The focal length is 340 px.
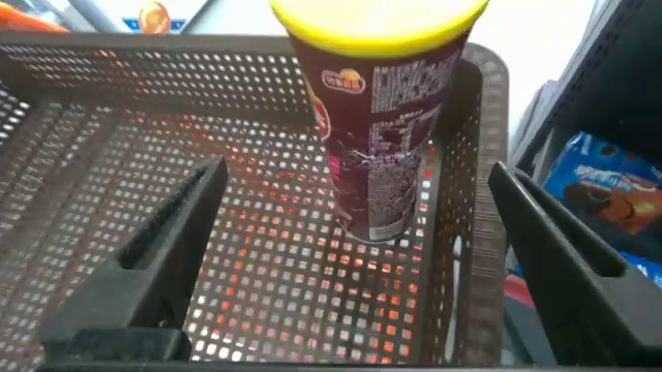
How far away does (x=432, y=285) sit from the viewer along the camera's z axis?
0.260 meters

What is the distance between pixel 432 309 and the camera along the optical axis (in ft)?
0.806

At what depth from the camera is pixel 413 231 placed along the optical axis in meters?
0.293

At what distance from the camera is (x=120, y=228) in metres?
0.336

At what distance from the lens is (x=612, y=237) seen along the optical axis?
0.497 metres

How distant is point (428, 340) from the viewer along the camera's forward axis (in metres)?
0.243

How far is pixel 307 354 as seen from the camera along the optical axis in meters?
0.265
